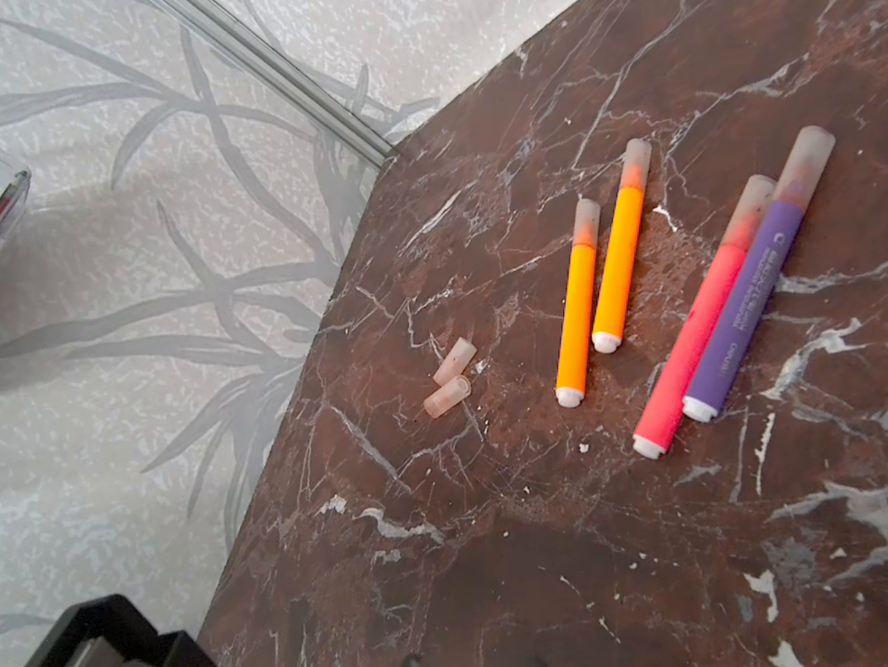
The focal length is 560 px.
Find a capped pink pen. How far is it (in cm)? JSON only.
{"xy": [693, 343], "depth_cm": 25.4}
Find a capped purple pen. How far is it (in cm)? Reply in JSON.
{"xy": [748, 301], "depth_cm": 24.2}
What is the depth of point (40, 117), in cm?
61.7
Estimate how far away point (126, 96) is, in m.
0.670
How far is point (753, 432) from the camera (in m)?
0.229
